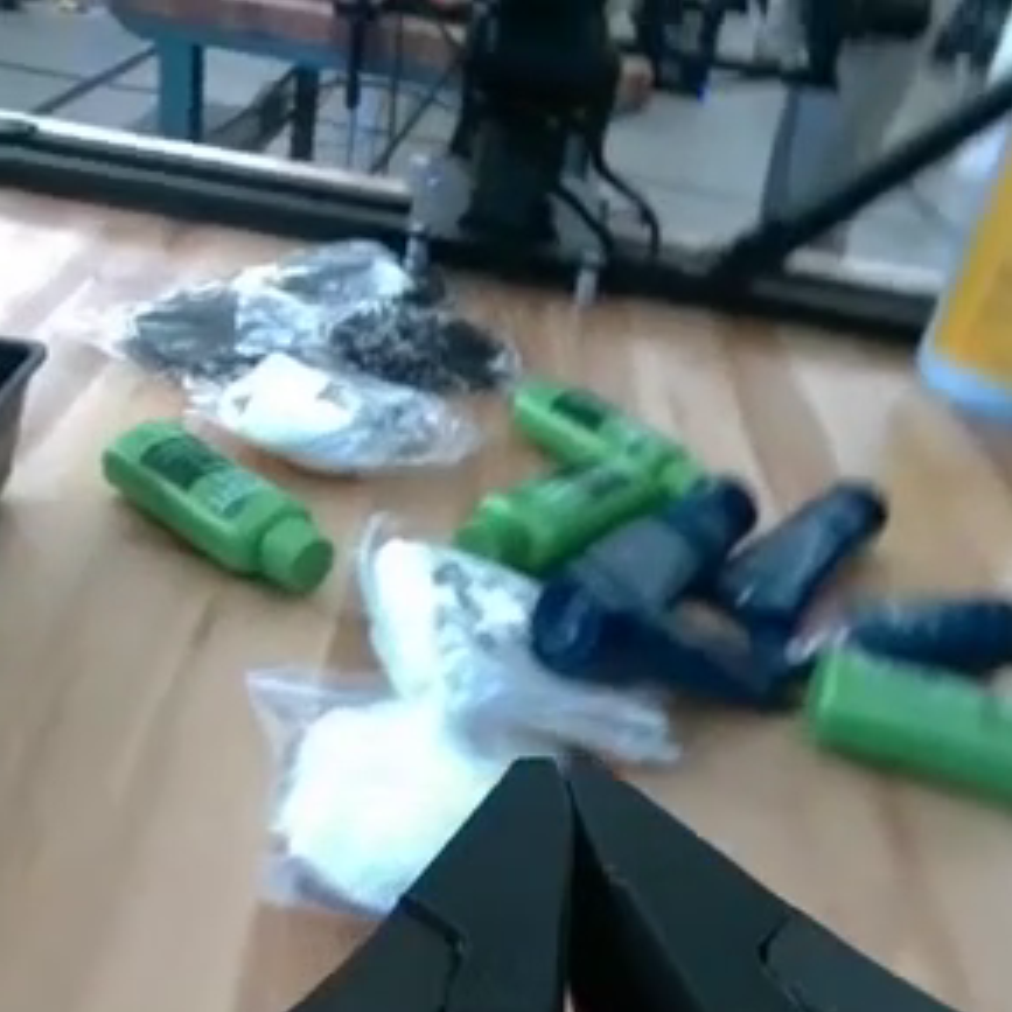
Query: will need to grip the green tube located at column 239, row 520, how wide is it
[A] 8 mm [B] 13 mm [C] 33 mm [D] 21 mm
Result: C
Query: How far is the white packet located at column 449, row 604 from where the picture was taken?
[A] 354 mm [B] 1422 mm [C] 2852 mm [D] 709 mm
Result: A
